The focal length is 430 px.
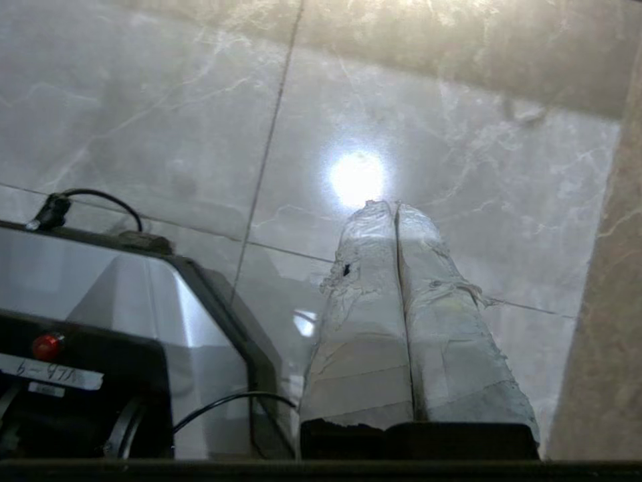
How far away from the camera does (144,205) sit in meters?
0.731

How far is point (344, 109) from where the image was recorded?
0.709 metres

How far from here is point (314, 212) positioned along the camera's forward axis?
0.714m

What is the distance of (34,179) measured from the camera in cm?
74.0

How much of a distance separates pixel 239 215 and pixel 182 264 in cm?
22.0

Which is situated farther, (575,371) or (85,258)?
(575,371)

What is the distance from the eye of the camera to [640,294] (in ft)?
1.801

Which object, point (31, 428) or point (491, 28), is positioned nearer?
point (31, 428)

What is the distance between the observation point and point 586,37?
0.682m

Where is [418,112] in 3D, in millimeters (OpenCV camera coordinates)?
(162, -210, 700)

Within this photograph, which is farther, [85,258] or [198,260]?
[198,260]

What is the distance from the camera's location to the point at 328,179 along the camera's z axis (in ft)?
2.335

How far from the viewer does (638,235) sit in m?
0.575

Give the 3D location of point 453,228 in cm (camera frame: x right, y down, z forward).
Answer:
(21.9, -2.0, 69.7)

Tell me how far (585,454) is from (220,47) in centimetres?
84.8

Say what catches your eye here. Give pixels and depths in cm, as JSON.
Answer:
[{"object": "red button", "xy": [45, 346], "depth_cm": 49.2}]

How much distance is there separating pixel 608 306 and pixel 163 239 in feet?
2.298

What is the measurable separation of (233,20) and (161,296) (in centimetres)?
48.4
